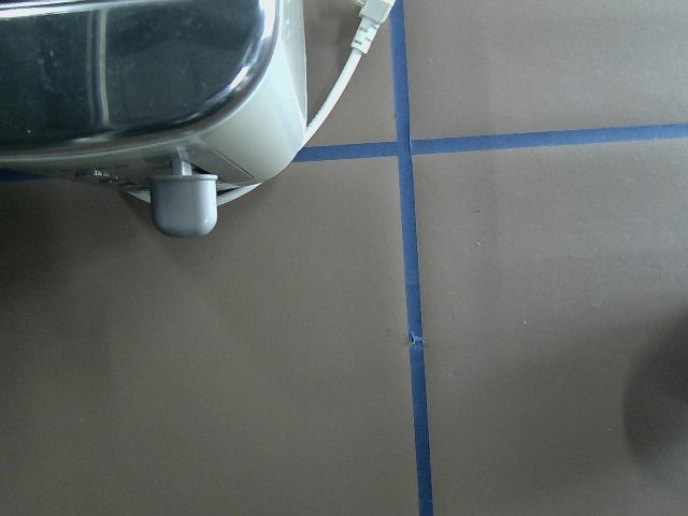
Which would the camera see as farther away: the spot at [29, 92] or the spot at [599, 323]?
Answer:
The spot at [599, 323]
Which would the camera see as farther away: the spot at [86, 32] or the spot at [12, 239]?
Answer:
The spot at [12, 239]
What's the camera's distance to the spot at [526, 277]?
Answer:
34.8 cm
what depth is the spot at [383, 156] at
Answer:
34.3 cm
